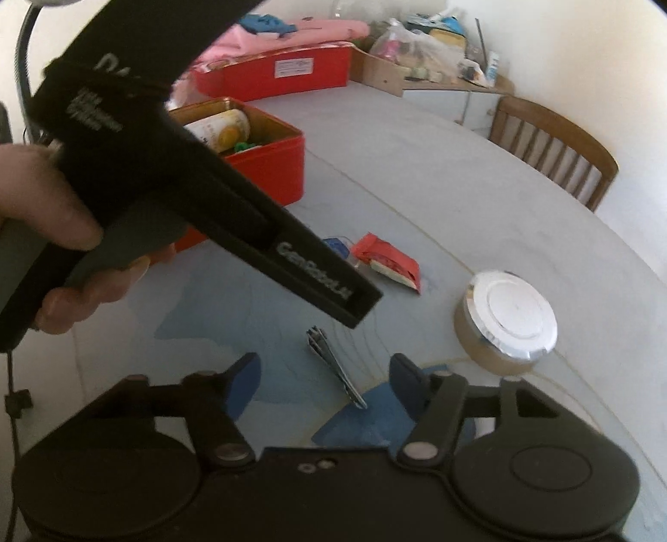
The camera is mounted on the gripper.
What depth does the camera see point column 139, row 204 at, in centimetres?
9.3 centimetres
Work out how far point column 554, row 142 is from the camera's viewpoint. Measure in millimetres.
797 millimetres
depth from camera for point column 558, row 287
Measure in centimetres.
24.5 centimetres
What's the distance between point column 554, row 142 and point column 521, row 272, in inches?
34.6 inches
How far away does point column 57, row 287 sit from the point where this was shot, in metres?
0.094 metres
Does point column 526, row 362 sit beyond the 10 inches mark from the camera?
no
